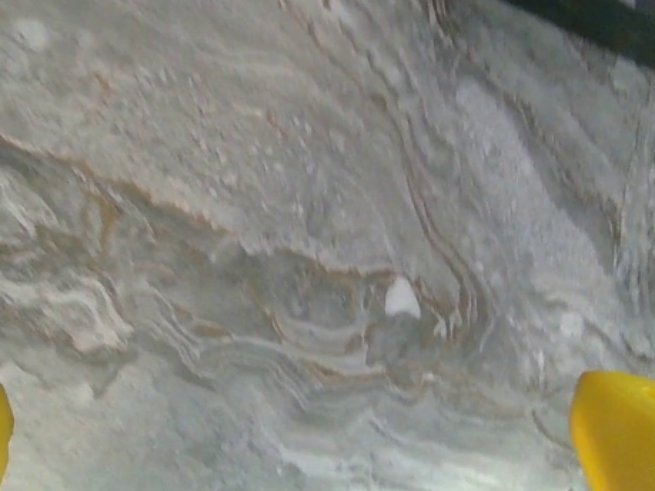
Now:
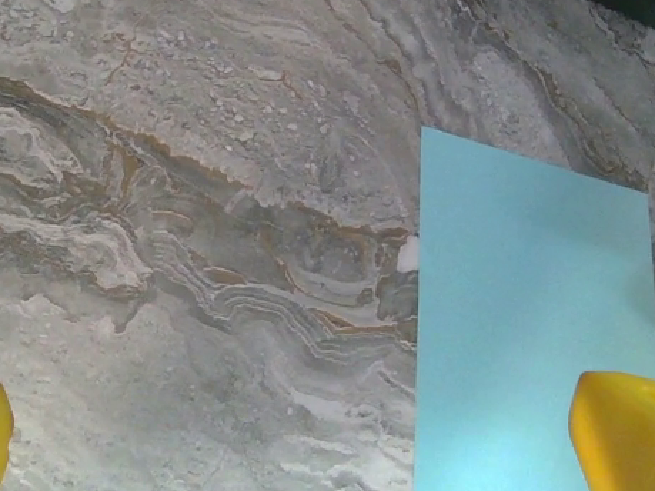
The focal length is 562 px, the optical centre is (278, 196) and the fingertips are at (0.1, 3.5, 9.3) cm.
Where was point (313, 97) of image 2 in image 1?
[299, 135]
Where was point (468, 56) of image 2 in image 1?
[451, 89]
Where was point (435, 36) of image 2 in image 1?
[419, 69]
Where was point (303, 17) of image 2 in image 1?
[287, 51]
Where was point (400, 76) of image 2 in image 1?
[385, 111]
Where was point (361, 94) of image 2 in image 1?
[347, 131]
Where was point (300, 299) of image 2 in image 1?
[288, 349]
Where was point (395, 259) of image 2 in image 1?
[383, 301]
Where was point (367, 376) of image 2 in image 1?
[357, 426]
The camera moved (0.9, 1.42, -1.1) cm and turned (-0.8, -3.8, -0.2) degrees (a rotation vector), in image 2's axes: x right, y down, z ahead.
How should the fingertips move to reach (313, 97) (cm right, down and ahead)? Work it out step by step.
Same point in image 1: (299, 135)
Lens distortion: small
With the camera's turn undone = (299, 135) rotated by (0.8, 3.8, 0.2) degrees = (337, 127)
Disparity in y = 127 - 97 = 30 px
Pixels from centre = 127 - 196 = -69 px
Depth = (focal length × move down - pixels from centre × move ahead) / disparity = (562 × 1.42 - (-69) × (-1.1)) / 30 = (798.04 - 75.9) / 30 = 722.14 / 30 = 24.1 cm
Right of the camera = (x - centre x) × depth / focal length = (313 - 278) × 24.1 / 562 = 1.5 cm
Down from the camera = (y - centre y) × depth / focal length = (97 - 196) × 24.1 / 562 = -4.2 cm
Offset = (right, down, depth) - fingertips = (1.5, -4.2, 24.1) - (0.1, 3.5, 9.3) = (1.4, -7.7, 14.8) cm
Between the fingers? no
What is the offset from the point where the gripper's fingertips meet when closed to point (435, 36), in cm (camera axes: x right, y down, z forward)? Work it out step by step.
Same point in image 1: (419, 69)
Lens distortion: small
With the camera's turn undone = (419, 69) rotated by (0.8, 3.8, 0.2) degrees = (460, 59)
Disparity in x = 460 - 435 = 25 px
Pixels from centre = 460 - 278 = 182 px
Depth = (focal length × move right - pixels from centre × move ahead) / disparity = (562 × 0.9 - 182 × (-1.1)) / 25 = (505.8 - (-200.2)) / 25 = 706 / 25 = 28.2 cm
Right of the camera = (x - centre x) × depth / focal length = (435 - 278) × 28.2 / 562 = 7.9 cm
Down from the camera = (y - centre y) × depth / focal length = (36 - 196) × 28.2 / 562 = -8.0 cm
Offset = (right, down, depth) - fingertips = (7.9, -8.0, 28.2) - (0.1, 3.5, 9.3) = (7.8, -11.5, 18.9) cm
Between the fingers? no
